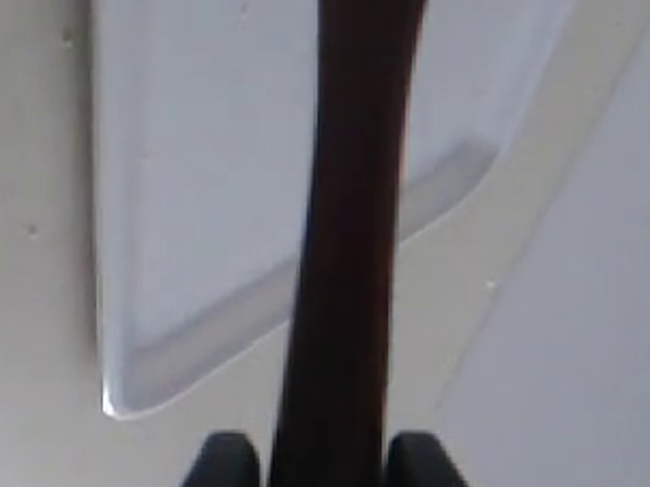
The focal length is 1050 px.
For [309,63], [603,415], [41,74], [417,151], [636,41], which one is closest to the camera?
[41,74]

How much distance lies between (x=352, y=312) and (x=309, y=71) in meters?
0.20

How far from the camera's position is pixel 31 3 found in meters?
0.21

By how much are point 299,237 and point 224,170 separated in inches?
2.91

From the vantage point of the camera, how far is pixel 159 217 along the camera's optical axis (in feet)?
0.96

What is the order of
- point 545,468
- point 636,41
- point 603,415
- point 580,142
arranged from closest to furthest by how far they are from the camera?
point 636,41
point 580,142
point 603,415
point 545,468

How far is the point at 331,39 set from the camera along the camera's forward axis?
0.10 m

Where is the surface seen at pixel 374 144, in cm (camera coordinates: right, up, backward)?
(0.5, 1.0, -10.3)

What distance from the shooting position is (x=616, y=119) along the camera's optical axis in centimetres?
51.8

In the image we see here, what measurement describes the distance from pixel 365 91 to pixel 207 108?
17.2cm

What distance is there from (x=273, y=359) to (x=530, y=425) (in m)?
0.28

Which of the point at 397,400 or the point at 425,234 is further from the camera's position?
the point at 397,400

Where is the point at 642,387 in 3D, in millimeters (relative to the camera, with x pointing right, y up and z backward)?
(174, -79, -582)

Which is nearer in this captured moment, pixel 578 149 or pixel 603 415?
pixel 578 149

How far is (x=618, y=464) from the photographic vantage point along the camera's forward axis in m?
0.62

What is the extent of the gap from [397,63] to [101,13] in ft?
0.40

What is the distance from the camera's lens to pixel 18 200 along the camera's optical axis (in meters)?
0.24

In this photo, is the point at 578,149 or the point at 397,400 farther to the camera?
the point at 397,400

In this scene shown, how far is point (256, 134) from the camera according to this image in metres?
0.30

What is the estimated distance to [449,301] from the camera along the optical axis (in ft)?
1.85

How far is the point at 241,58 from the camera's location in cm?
26.7

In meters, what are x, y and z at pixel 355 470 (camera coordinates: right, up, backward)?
(0.003, -0.023, -0.105)

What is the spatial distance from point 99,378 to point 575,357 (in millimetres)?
351
